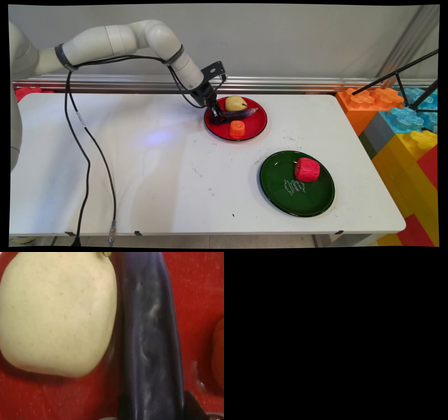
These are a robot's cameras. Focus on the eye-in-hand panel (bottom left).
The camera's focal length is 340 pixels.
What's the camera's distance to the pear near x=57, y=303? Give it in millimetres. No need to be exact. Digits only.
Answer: 173
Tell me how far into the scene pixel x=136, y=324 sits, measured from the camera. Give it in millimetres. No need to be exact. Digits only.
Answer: 177
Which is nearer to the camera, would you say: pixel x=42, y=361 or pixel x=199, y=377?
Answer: pixel x=42, y=361
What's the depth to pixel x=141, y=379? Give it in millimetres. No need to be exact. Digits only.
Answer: 166
